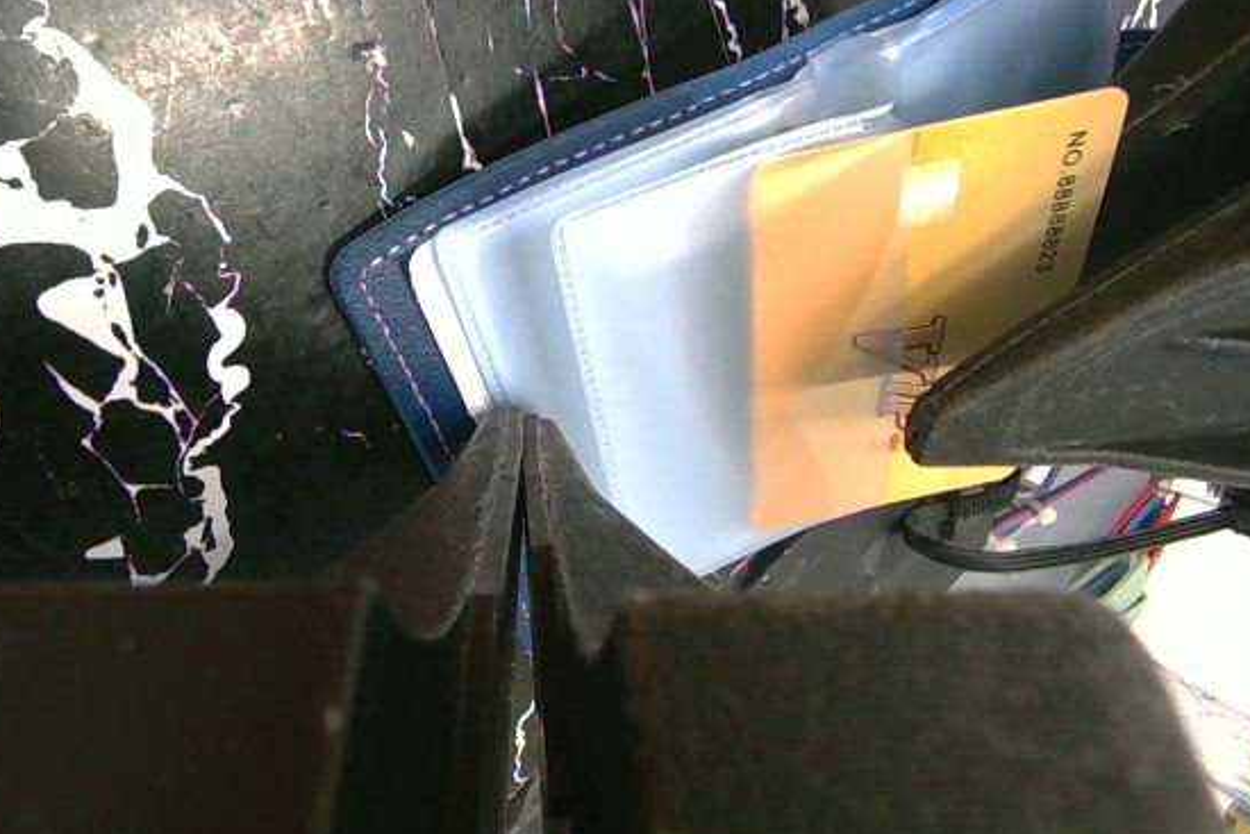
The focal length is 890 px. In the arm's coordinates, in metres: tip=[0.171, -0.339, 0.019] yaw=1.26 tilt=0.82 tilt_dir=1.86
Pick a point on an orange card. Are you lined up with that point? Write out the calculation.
Orange card: pixel (912, 296)
Where the gripper would land if lowered straight down: (497, 420)
Gap right in the image ≈ 0.046 m
Gap up in the image ≈ 0.025 m
Image right, in the arm's axes = (cos(yaw), sin(yaw)) = (cos(1.26), sin(1.26)) = (0.306, 0.952)
Image up, in the arm's axes = (-sin(yaw), cos(yaw)) = (-0.952, 0.306)
Move = gap right × image right + gap up × image up = 0.046 × (0.306, 0.952) + 0.025 × (-0.952, 0.306) = (-0.010, 0.051) m
New position = tip + move = (0.171, -0.339) + (-0.010, 0.051) = (0.161, -0.288) m
Length of the move = √((-0.010)² + 0.051²) = 0.052 m
Lined up (within 0.02 m)? 0.052 ≥ 0.02, so no
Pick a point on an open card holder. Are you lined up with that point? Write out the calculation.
Open card holder: pixel (617, 296)
Where the gripper would land if lowered straight down: (497, 420)
Gap right in the image ≈ 0.009 m
Gap up in the image ≈ 0.026 m
Image right, in the arm's axes = (cos(yaw), sin(yaw)) = (cos(1.26), sin(1.26)) = (0.306, 0.952)
Image up, in the arm's axes = (-sin(yaw), cos(yaw)) = (-0.952, 0.306)
Move = gap right × image right + gap up × image up = 0.009 × (0.306, 0.952) + 0.026 × (-0.952, 0.306) = (-0.022, 0.017) m
New position = tip + move = (0.171, -0.339) + (-0.022, 0.017) = (0.149, -0.322) m
Length of the move = √((-0.022)² + 0.017²) = 0.028 m
Lined up (within 0.02 m)? 0.028 ≥ 0.02, so no
